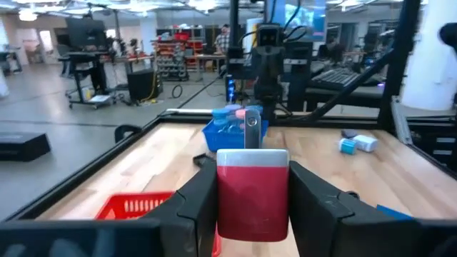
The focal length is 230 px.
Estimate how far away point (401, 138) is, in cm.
62.3
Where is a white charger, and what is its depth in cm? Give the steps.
Position in the image: (367, 143)
Edge pixels: (354, 141), (376, 146)
Apparent size = sqrt((376 - 354)**2 + (146 - 141)**2) = 23 px
Actual size ~ 5.2 cm
Depth = focal length * actual size / apparent size = 230 * 5.2 / 23 = 52.0 cm
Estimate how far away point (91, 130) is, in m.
3.078
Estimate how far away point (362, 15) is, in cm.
400.5
